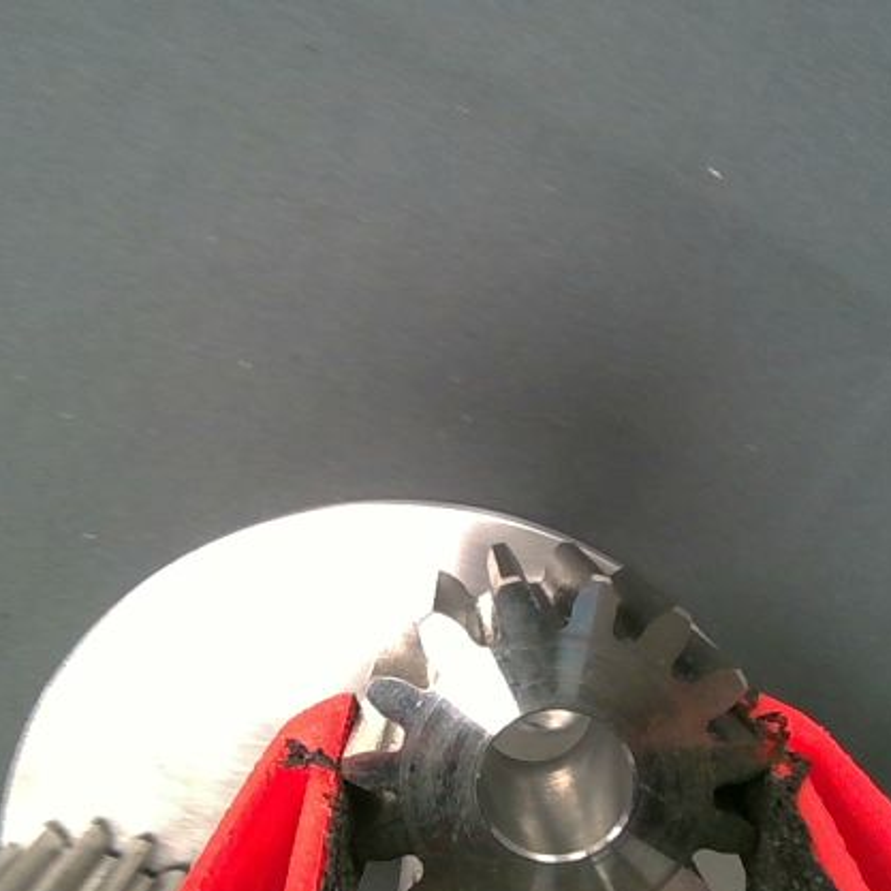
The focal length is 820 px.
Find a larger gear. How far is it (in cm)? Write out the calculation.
Pixel: (524, 813)
Edges: (381, 661), (690, 859)
Apparent span = √((690 − 381)² + (859 − 661)²) = 367 px
Physical span ≈ 3.6 cm
Distance = focal length × physical span ÷ apparent span = 820 × 3.6 ÷ 367 = 8.0 cm
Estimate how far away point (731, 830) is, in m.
0.080
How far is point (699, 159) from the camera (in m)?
0.132
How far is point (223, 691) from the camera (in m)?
0.133
